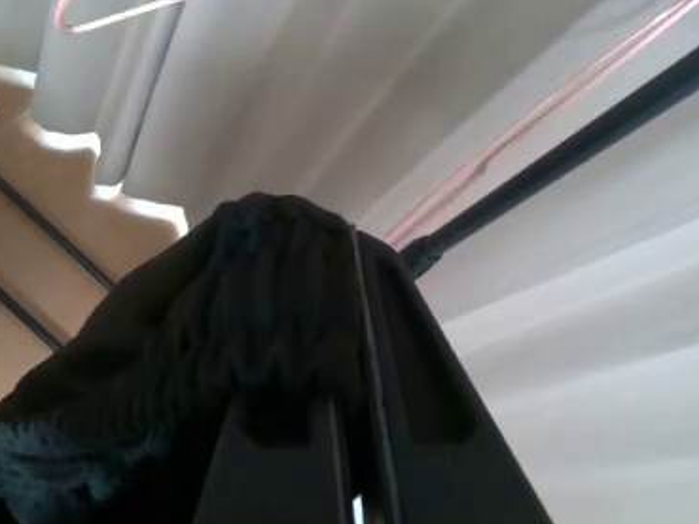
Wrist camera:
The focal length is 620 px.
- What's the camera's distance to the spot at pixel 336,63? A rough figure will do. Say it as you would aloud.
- thirty-two inches
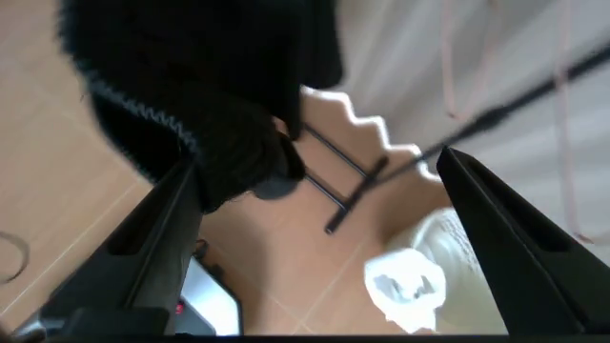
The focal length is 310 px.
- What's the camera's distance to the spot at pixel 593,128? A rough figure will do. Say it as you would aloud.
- twenty-seven inches
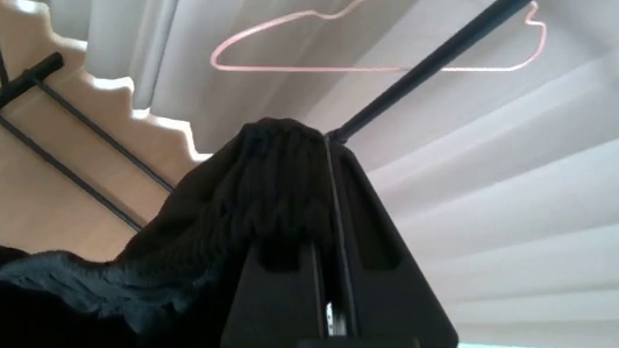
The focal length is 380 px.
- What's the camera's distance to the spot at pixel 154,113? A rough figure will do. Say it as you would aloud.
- fifty inches
